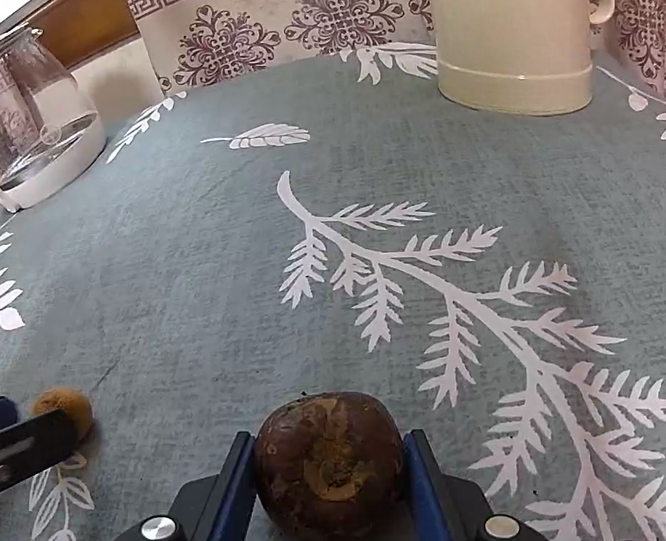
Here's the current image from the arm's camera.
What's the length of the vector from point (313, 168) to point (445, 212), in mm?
92 millimetres
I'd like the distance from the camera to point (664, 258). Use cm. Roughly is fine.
15 centimetres
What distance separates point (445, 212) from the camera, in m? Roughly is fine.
0.20 metres
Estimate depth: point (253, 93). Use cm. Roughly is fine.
42 centimetres
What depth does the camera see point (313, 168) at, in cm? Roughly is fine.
26 centimetres
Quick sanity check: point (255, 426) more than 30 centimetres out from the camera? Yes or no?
no
